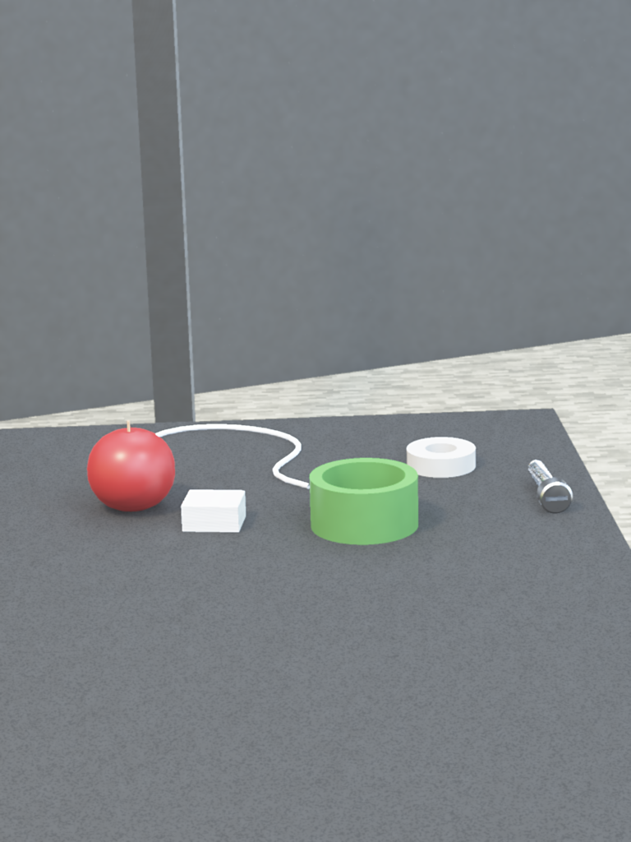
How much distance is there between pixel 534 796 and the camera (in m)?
1.23

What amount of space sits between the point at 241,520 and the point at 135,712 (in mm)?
385

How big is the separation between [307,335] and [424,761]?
11.463ft

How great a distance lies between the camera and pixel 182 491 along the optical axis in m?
1.82

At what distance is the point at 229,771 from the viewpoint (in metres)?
1.27

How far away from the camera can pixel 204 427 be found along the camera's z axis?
6.568ft

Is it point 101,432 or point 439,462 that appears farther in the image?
point 101,432

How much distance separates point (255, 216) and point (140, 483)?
2928mm

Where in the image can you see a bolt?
(550,488)

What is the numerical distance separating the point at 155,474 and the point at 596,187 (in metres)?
3.40

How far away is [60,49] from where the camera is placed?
14.146ft

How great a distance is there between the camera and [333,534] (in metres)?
1.68

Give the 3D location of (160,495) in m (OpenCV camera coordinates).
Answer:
(-0.144, 0.069, 1.750)

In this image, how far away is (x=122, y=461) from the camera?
1727 millimetres

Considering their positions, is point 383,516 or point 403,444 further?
point 403,444

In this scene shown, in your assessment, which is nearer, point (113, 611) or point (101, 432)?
point (113, 611)

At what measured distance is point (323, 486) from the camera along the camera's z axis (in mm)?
1677

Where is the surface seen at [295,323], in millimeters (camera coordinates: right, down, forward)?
(-51, -245, 4723)
